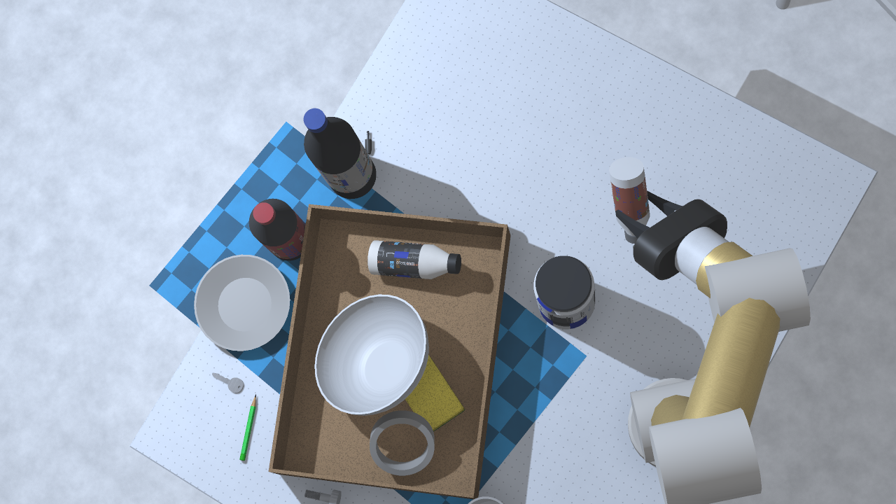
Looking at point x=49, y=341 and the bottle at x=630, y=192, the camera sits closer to the bottle at x=630, y=192.
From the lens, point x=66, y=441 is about 10.1 ft away.
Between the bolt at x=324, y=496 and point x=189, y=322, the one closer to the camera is the bolt at x=324, y=496.
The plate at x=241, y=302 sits 7.4 ft from the camera.
